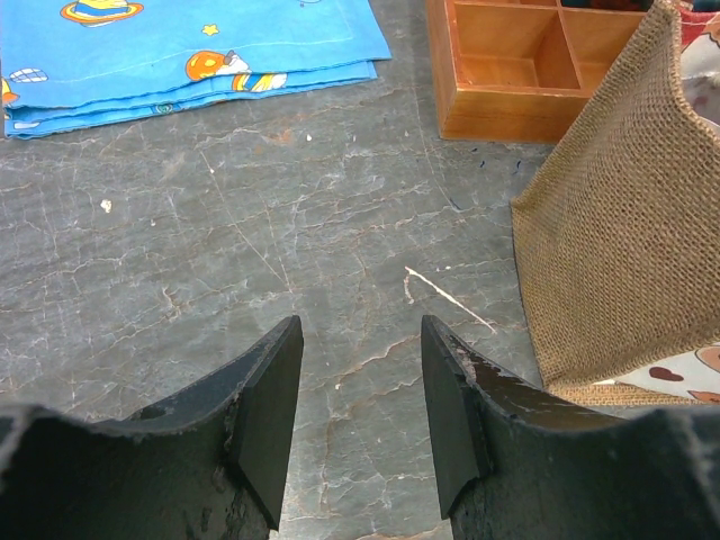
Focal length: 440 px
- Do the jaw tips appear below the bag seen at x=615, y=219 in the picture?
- yes
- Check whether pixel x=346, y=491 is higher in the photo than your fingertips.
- no
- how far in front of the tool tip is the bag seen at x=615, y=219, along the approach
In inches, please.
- about 2.5 inches
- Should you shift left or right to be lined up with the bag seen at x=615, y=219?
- right
